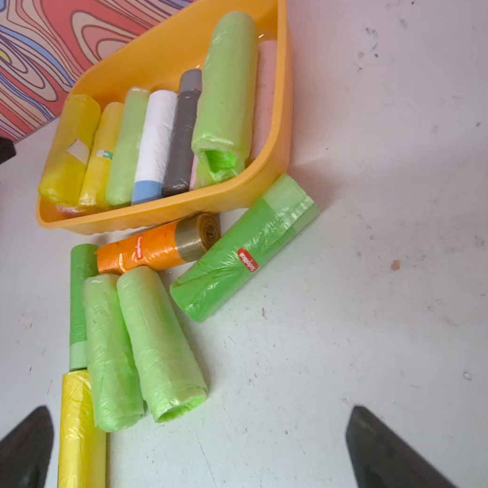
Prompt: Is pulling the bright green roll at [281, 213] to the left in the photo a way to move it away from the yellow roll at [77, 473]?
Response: No

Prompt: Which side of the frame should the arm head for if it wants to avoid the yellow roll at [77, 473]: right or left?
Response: Right

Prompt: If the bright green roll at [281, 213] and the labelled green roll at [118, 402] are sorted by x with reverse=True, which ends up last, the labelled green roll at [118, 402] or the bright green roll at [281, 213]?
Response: The labelled green roll

